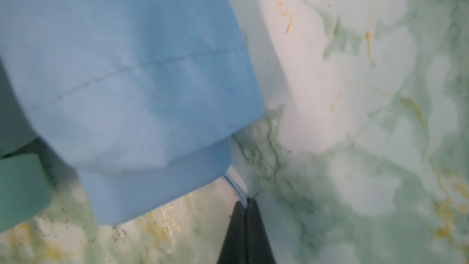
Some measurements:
Input: Compute the distance between the fingertips and the sleeve seen at <103, 40>.
Output: 8.8cm
